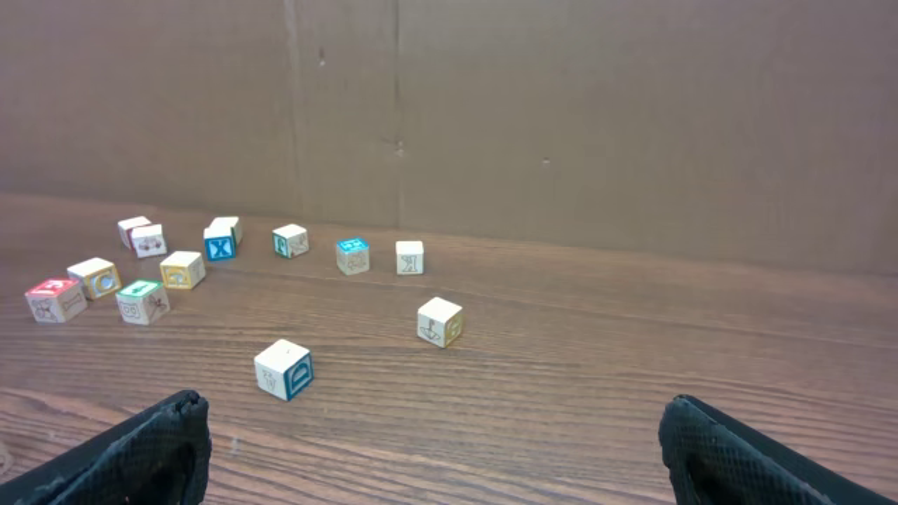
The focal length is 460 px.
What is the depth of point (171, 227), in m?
0.631
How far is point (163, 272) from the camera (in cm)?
47.6
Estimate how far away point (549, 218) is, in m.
0.611
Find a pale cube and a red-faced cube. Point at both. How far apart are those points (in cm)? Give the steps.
Pale cube: pixel (285, 373), depth ≈ 33.3 cm
Red-faced cube: pixel (58, 302), depth ≈ 41.7 cm
Gap across the image ≈ 24.5 cm
Depth gap = 41.7 − 33.3 = 8.4 cm
Distance = √(gap across the image² + depth gap²) = √(24.5² + 8.4²) = 25.9 cm
